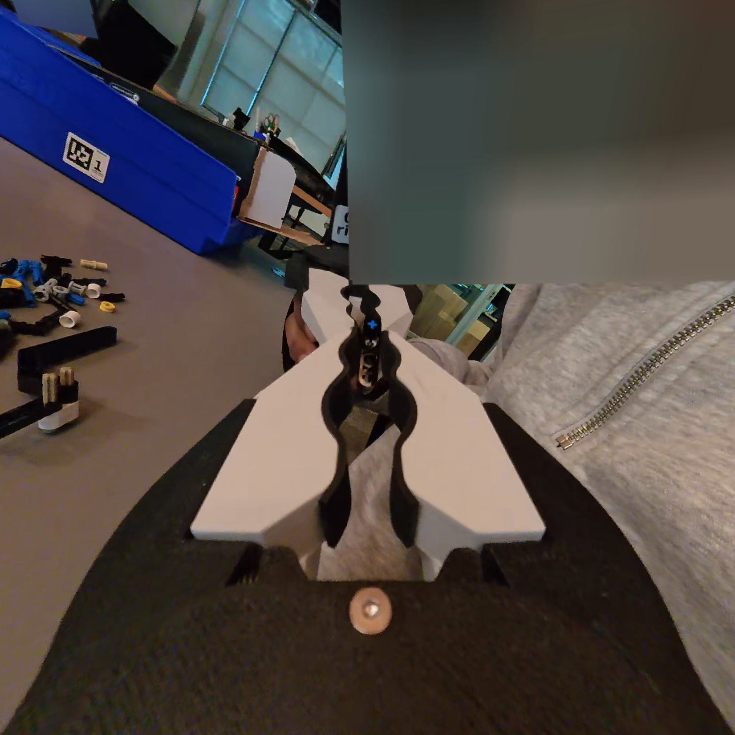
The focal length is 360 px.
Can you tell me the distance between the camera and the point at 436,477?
7.4cm

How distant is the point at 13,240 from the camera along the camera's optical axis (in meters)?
0.246

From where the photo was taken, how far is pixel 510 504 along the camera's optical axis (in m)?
0.068

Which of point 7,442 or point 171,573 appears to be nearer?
point 171,573

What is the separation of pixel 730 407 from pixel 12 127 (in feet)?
1.947

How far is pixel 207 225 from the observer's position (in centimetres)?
40.1

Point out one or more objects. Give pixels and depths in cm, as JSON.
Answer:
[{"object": "blue bin", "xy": [88, 124], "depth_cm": 36.1}, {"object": "blue cross-ended pin", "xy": [371, 323], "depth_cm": 14.1}, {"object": "short black holed beam", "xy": [367, 367], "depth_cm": 14.3}]

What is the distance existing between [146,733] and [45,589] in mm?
107

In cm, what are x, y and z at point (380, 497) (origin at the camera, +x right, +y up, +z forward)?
(0.8, -7.6, 20.9)

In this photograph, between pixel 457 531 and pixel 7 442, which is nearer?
pixel 457 531

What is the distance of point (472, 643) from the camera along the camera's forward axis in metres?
0.047

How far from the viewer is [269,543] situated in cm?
6.4

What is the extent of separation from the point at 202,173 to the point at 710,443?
1.468 feet

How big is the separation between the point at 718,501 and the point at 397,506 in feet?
0.364

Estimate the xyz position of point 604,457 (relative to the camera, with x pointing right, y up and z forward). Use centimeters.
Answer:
(9.9, -3.8, 14.7)

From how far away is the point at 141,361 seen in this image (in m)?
0.222

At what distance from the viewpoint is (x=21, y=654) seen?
0.327ft

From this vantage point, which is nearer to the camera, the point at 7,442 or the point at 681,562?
the point at 681,562
